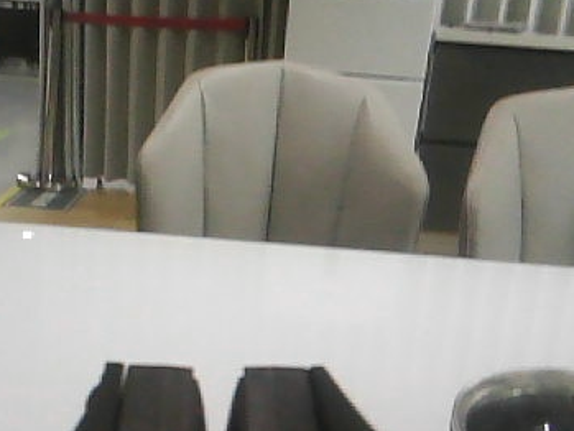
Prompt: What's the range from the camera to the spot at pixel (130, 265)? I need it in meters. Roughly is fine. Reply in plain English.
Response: It's about 0.8 m away.

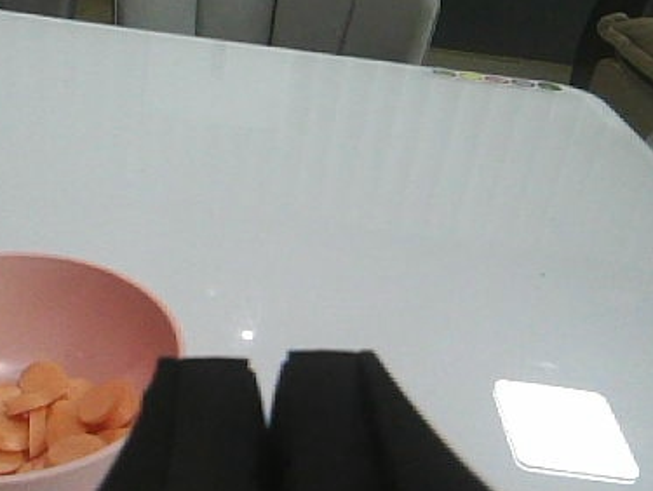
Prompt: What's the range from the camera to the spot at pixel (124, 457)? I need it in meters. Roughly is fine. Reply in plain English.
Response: It's about 0.1 m away.

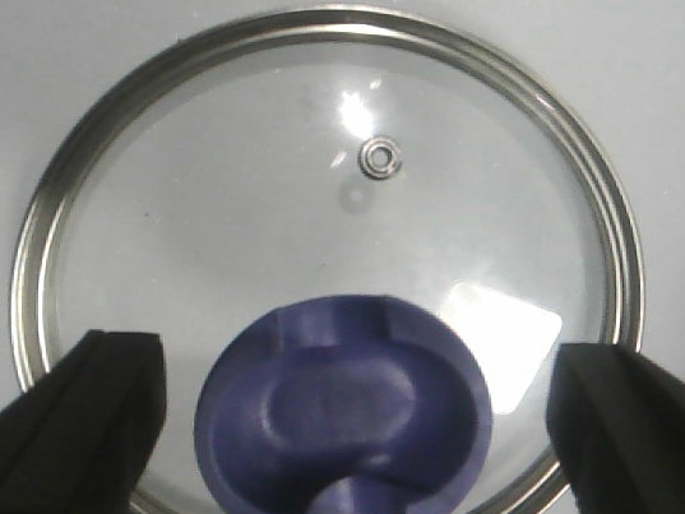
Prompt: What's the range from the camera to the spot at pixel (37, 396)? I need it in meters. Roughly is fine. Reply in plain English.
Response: It's about 0.1 m away.

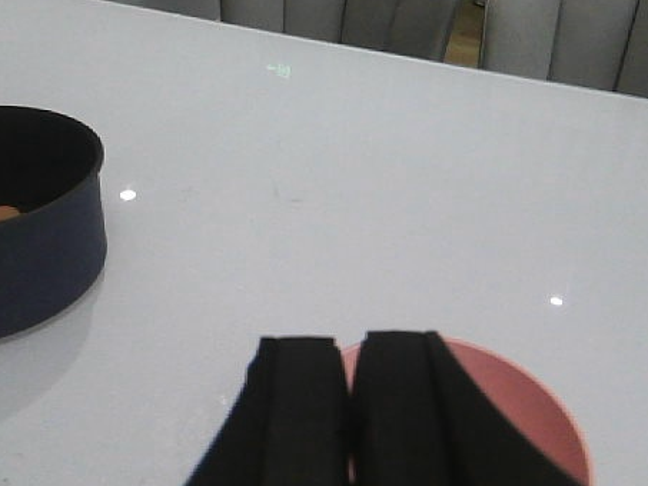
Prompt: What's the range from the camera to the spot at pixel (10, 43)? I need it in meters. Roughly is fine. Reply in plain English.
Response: It's about 0.9 m away.

